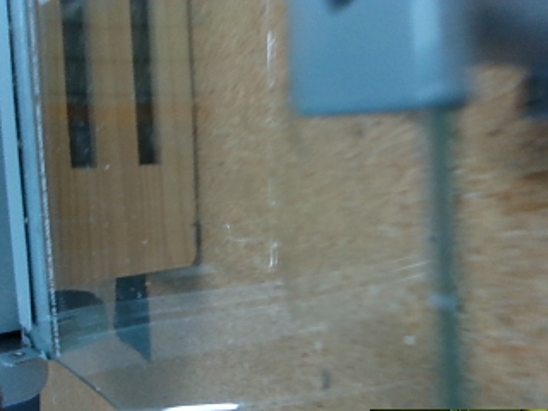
Input: which one closer to camera, the spot at (x=478, y=136) or the spot at (x=125, y=190)?
Output: the spot at (x=478, y=136)
Input: How far is the spot at (x=168, y=52) from the spot at (x=55, y=168)? Give it in cm.
Output: 6.5 cm
Input: Please determine how far apart the spot at (x=125, y=190) and the spot at (x=238, y=151) are. Give it in cm.
Output: 4.8 cm
Input: Find the distance between the spot at (x=478, y=136) and the spot at (x=108, y=134). Give it in cm.
Output: 13.8 cm
Input: What distance is the spot at (x=108, y=134) from the camera at? Give it in cm.
Output: 19.6 cm
